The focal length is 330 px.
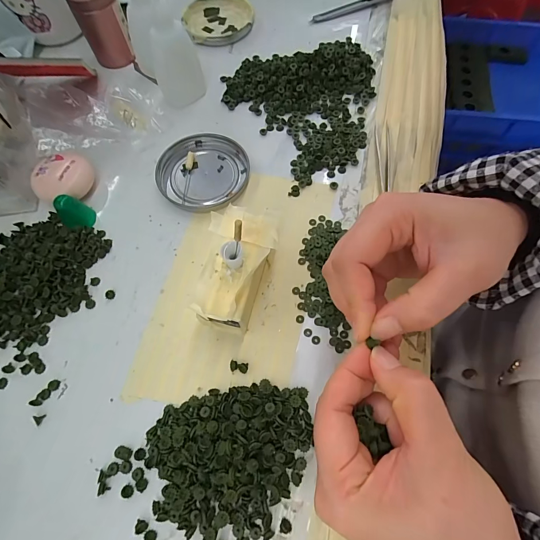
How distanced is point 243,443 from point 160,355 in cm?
8.4

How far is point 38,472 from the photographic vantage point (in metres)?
0.206

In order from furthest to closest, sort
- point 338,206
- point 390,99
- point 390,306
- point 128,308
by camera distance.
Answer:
point 390,99 → point 338,206 → point 128,308 → point 390,306

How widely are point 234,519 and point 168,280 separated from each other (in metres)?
0.161

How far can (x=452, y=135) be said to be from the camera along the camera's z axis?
78.8 centimetres

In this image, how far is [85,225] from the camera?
0.875ft

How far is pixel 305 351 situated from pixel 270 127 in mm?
210

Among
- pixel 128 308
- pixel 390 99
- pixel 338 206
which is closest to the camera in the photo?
pixel 128 308

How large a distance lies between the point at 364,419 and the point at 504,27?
46.91 inches

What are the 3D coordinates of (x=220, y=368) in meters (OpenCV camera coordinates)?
(-0.034, 0.068, 0.225)

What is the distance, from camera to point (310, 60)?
1.057ft

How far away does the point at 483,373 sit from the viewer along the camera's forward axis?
10.42 inches

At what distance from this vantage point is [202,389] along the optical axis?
0.220 metres

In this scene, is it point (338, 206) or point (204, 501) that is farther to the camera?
point (338, 206)

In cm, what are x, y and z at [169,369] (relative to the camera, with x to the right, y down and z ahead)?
(-6.9, 6.9, 22.6)

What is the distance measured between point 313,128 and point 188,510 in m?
0.310

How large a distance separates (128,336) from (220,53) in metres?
0.314

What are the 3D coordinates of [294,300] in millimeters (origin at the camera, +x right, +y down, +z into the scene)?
(18, 22, 242)

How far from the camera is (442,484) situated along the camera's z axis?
134mm

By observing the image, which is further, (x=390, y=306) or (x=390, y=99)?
(x=390, y=99)

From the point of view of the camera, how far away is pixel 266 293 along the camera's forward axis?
9.64 inches

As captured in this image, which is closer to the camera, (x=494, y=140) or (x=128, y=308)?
(x=128, y=308)

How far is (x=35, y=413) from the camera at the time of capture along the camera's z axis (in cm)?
21.6
